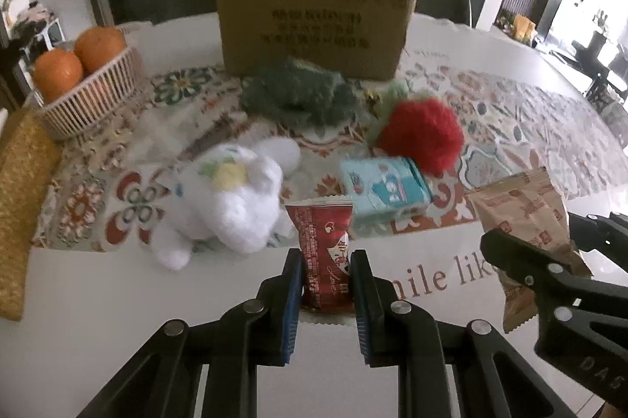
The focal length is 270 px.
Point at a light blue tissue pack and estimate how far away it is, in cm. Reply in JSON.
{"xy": [384, 190], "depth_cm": 20.9}
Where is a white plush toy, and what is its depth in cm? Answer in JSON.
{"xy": [230, 198], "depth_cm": 15.2}
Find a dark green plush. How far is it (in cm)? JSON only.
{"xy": [299, 95], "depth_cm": 26.4}
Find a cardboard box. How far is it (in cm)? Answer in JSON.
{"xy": [317, 21], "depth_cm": 26.8}
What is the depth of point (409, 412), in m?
0.039
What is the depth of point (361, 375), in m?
0.154
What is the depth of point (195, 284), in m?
0.180
